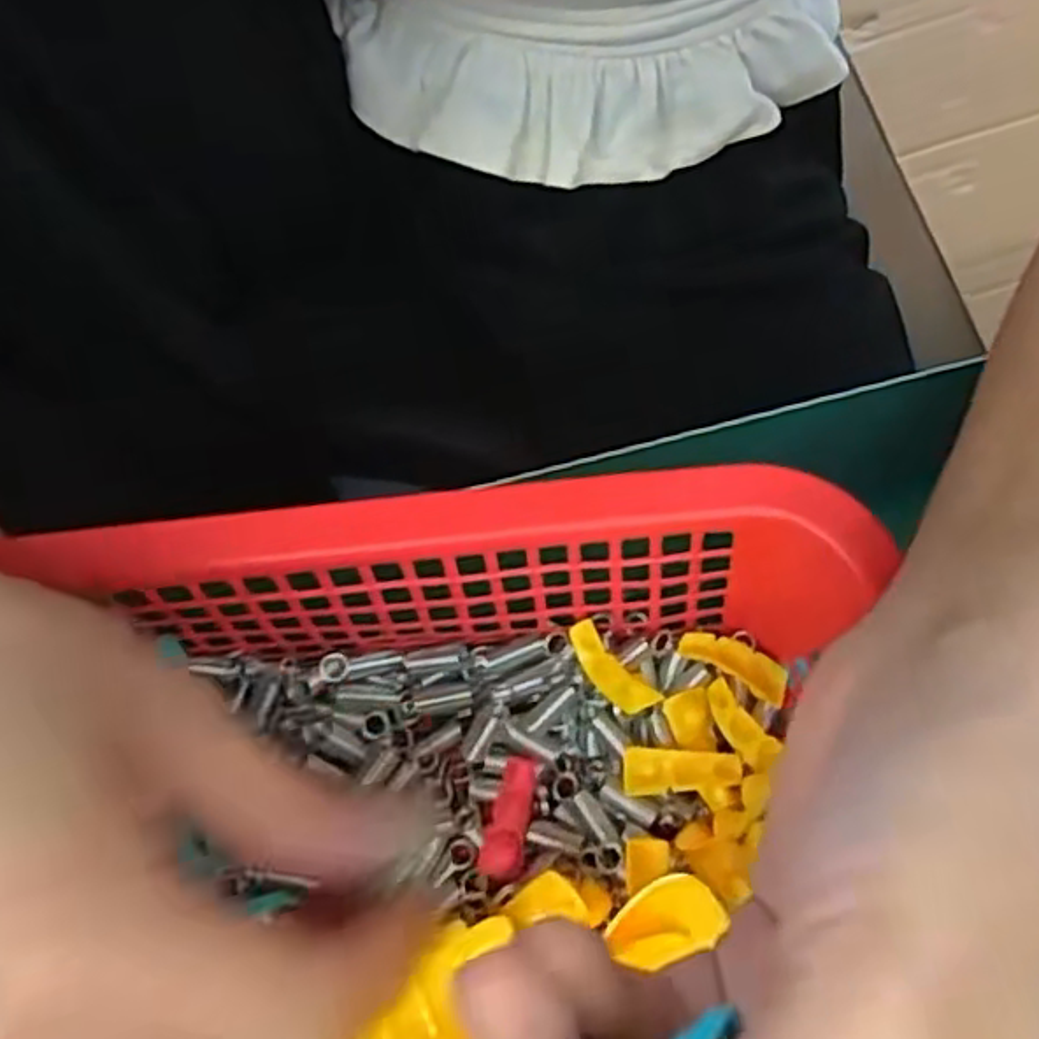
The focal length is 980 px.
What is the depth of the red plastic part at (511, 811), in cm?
25.5
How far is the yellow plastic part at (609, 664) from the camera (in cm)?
25.3
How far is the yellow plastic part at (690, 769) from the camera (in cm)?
25.0
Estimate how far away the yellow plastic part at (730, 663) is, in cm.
25.6
